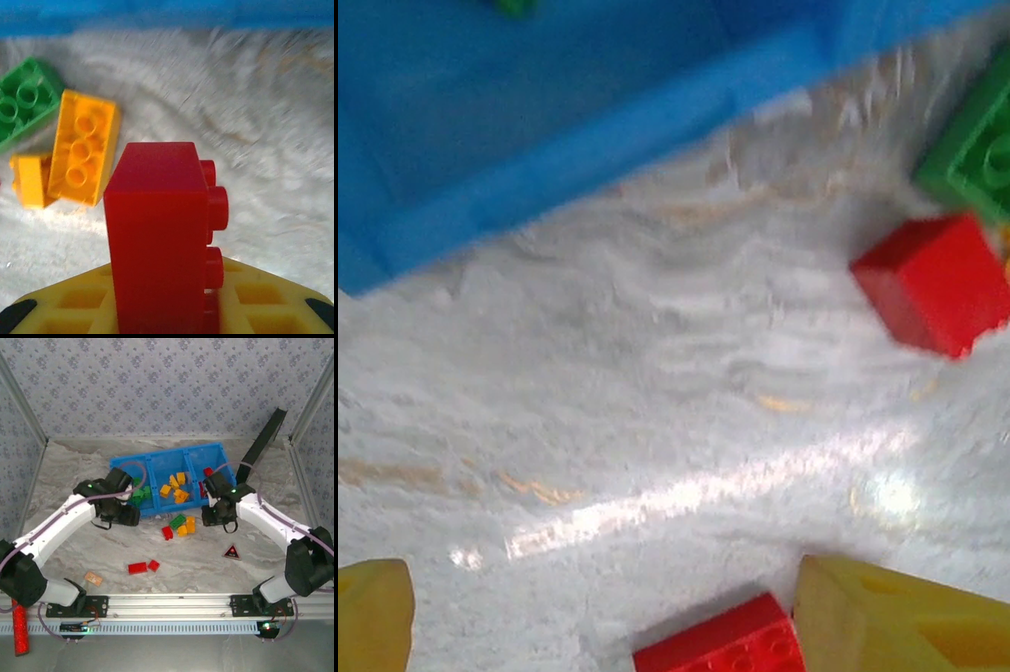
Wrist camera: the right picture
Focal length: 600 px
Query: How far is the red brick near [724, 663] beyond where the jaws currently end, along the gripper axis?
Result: Close to 0.091 m.
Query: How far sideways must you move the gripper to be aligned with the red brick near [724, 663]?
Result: Looks like 0.049 m to the right.
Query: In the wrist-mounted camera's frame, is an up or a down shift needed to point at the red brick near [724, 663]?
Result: Needs to go down.
